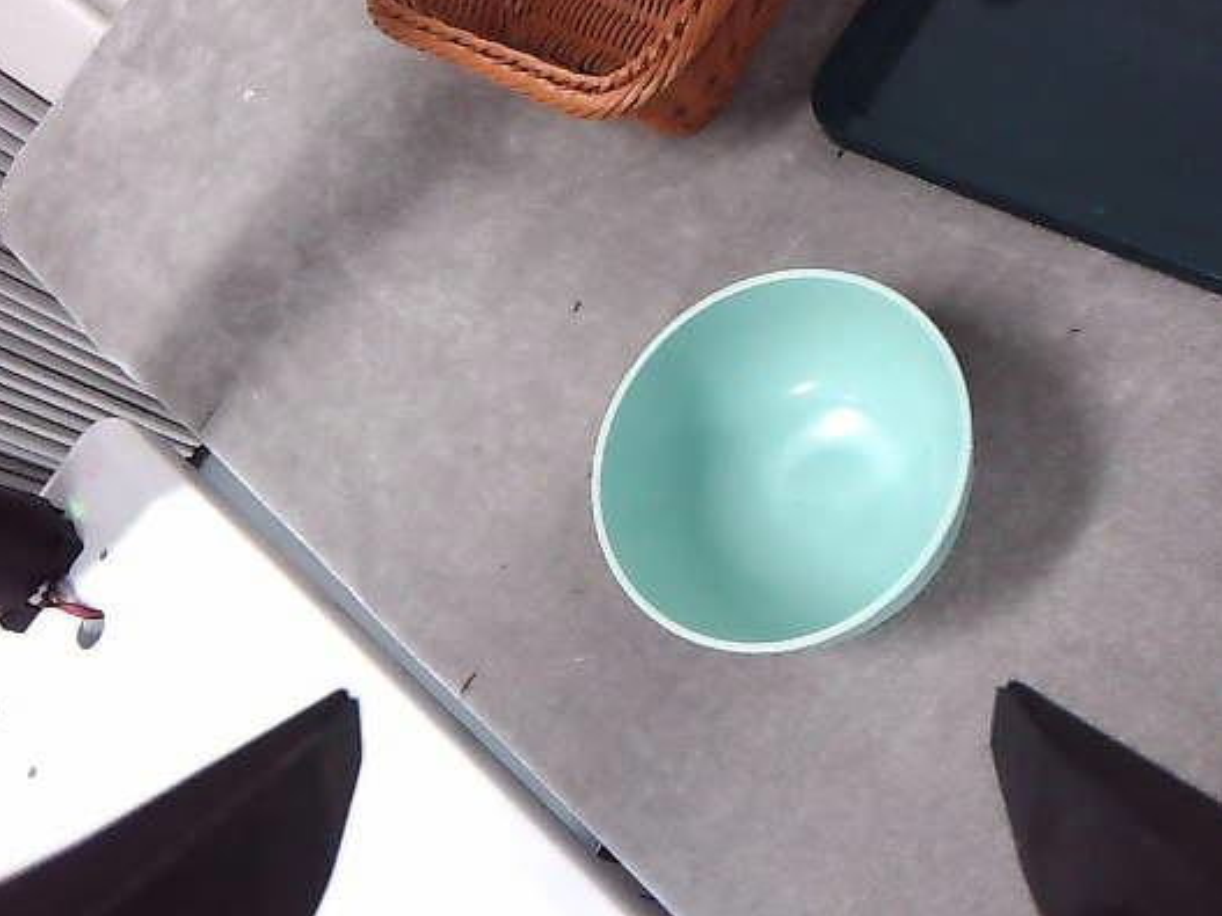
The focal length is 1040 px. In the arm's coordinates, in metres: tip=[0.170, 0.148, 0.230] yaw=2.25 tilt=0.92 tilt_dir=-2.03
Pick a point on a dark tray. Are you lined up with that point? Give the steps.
Dark tray: at (1169, 80)
Spot straight below the gripper: (1037, 862)
Offset right in the image ~ 0.077 m
Offset up in the image ~ 0.237 m
Image right, in the arm's axes = (cos(yaw), sin(yaw)) = (cos(2.25), sin(2.25)) = (-0.628, 0.778)
Image up, in the arm's axes = (-sin(yaw), cos(yaw)) = (-0.778, -0.628)
Move = offset right * image right + offset up * image up = 0.077 * (-0.628, 0.778) + 0.237 * (-0.778, -0.628) = (-0.233, -0.089) m
New position = tip + move = (0.170, 0.148) + (-0.233, -0.089) = (-0.063, 0.059) m
Length of the move = sqrt((-0.233)**2 + (-0.089)**2) = 0.249 m
Lined up (within 0.02 m)? 0.249 >= 0.02, so no
